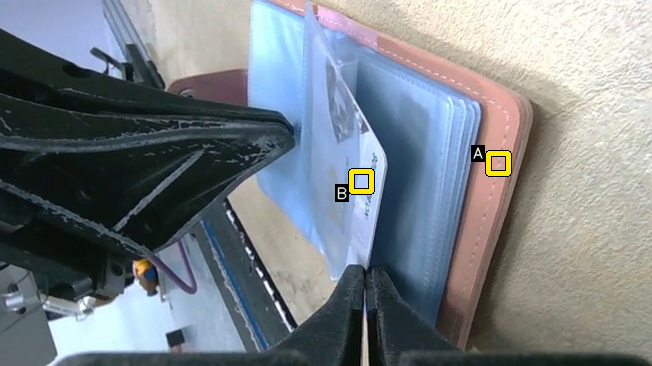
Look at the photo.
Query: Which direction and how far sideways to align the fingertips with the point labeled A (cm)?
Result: 3.1 cm right.
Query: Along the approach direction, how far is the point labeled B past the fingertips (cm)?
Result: 1.1 cm.
